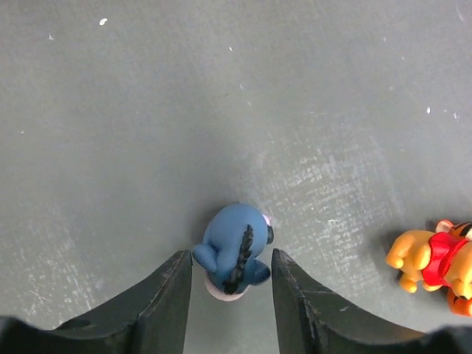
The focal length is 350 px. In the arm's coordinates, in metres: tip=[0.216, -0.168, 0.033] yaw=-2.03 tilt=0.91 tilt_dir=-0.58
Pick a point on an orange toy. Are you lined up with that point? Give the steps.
Orange toy: at (440, 259)
Where the gripper would land if lowered vertically: (229, 259)
Error right in the image ≈ 0.093 m
Error up in the image ≈ -0.001 m
Image right, in the arm's axes = (cos(yaw), sin(yaw)) = (cos(-2.03), sin(-2.03)) = (-0.443, -0.896)
Image up, in the arm's axes = (-sin(yaw), cos(yaw)) = (0.896, -0.443)
Move = error right × image right + error up × image up = 0.093 × (-0.443, -0.896) + (-0.001) × (0.896, -0.443) = (-0.042, -0.083) m
Target = tip + move = (0.216, -0.168) + (-0.042, -0.083) = (0.174, -0.251) m
Distance to move = √((-0.042)² + (-0.083)²) = 0.093 m
Lined up (within 0.02 m)? 0.093 ≥ 0.02, so no
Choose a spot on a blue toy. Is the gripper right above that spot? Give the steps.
Blue toy: at (237, 235)
Where the gripper would land if lowered vertically: (229, 259)
Error right in the image ≈ 0.001 m
Error up in the image ≈ 0.011 m
Image right, in the arm's axes = (cos(yaw), sin(yaw)) = (cos(-2.03), sin(-2.03)) = (-0.443, -0.896)
Image up, in the arm's axes = (-sin(yaw), cos(yaw)) = (0.896, -0.443)
Move = error right × image right + error up × image up = 0.001 × (-0.443, -0.896) + 0.011 × (0.896, -0.443) = (0.009, -0.006) m
Target = tip + move = (0.216, -0.168) + (0.009, -0.006) = (0.225, -0.174) m
Distance to move = √(0.009² + (-0.006)²) = 0.011 m
Lined up (within 0.02 m)? 0.011 < 0.02, so yes
